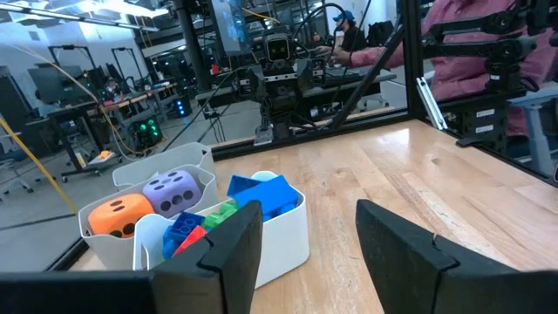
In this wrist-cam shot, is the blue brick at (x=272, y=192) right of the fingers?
Nope.

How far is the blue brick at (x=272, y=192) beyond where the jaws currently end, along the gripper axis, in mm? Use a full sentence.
To be level with the blue brick at (x=272, y=192), the gripper must still advance 197 mm.

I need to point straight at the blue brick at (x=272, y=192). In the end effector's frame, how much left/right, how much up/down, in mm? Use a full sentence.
Aligning the claw with the blue brick at (x=272, y=192) in the tool frame takes 21 mm to the left and 91 mm down.

